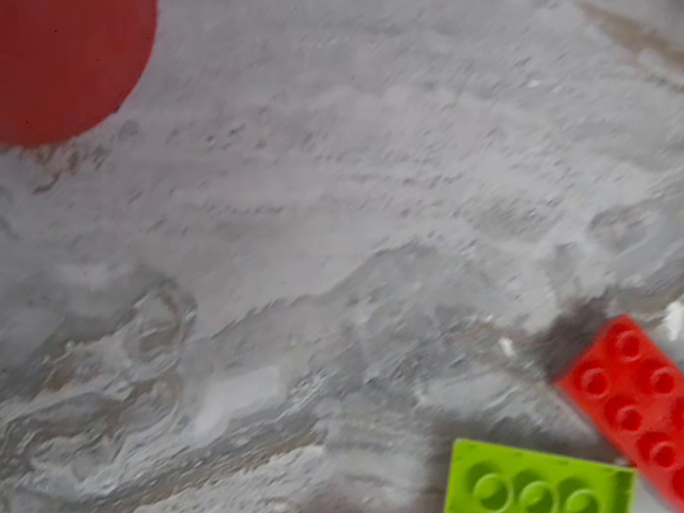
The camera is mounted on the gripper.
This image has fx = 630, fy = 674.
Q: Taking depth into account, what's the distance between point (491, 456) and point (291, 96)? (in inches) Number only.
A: 5.4
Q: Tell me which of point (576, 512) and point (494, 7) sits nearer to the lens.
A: point (576, 512)
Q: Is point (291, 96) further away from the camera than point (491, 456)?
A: yes
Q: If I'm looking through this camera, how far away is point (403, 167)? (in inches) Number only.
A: 9.2
